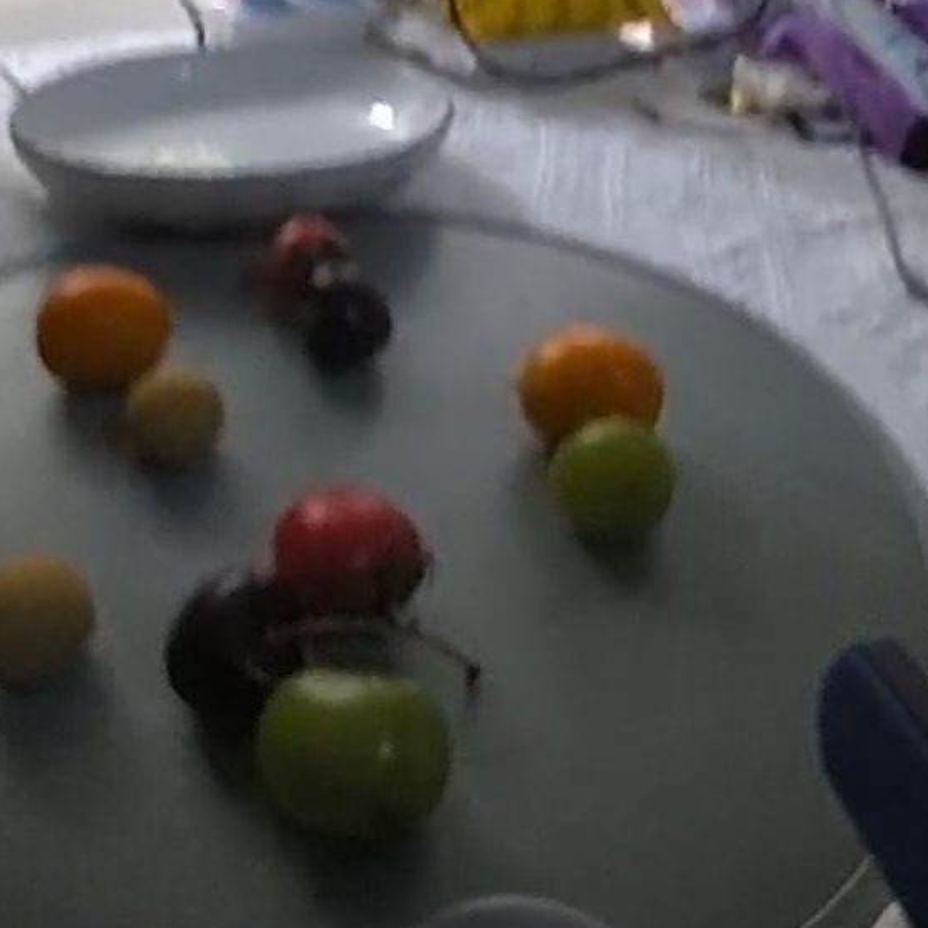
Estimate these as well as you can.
1. From this photo, how wide is the green apple at (x=354, y=752) in cm?
3.3 cm.
2. Please tell me the depth of the green apple at (x=354, y=752) as seen from the camera. (Unit: cm)
15.7 cm.
